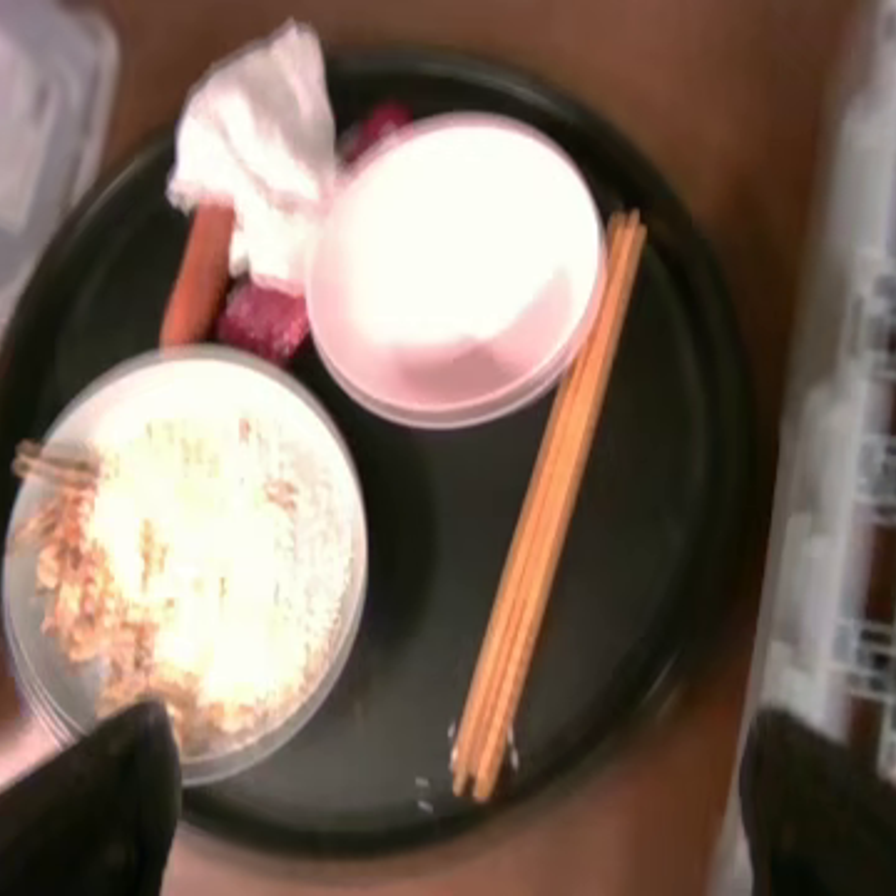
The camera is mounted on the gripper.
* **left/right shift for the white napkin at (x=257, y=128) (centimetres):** left by 8.6
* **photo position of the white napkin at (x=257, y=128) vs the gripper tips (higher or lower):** higher
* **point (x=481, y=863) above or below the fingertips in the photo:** below
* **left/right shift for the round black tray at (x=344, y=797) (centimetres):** left by 4.4
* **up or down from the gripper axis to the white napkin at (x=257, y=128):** up
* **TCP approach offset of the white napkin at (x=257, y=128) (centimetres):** 31.4
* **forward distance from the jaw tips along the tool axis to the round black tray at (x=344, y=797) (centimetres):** 17.6
